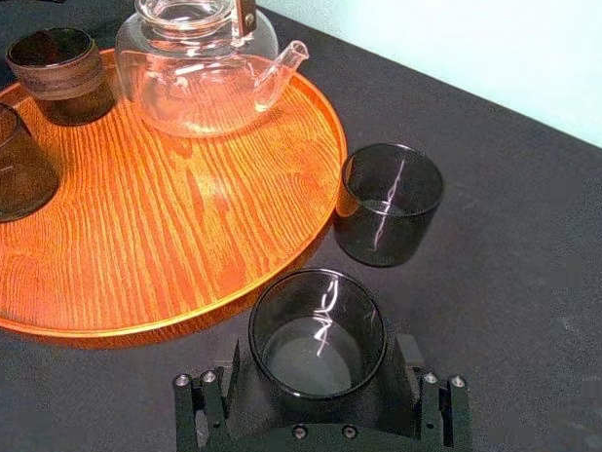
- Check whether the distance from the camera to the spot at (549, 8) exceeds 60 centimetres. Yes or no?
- No
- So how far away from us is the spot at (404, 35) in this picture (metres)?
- About 0.421 metres
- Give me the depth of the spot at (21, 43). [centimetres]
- About 33.3 centimetres
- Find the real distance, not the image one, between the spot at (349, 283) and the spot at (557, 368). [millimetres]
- About 138 millimetres
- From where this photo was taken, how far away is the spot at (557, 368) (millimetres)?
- About 224 millimetres
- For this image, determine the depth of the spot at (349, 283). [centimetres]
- About 21.0 centimetres
